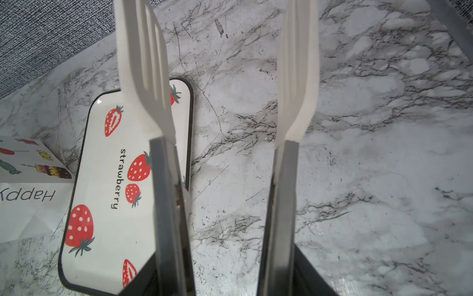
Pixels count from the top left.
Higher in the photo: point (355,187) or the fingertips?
point (355,187)

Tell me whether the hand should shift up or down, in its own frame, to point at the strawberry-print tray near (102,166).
down

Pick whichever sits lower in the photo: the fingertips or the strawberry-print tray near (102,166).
the fingertips

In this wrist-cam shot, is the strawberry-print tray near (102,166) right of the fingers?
no

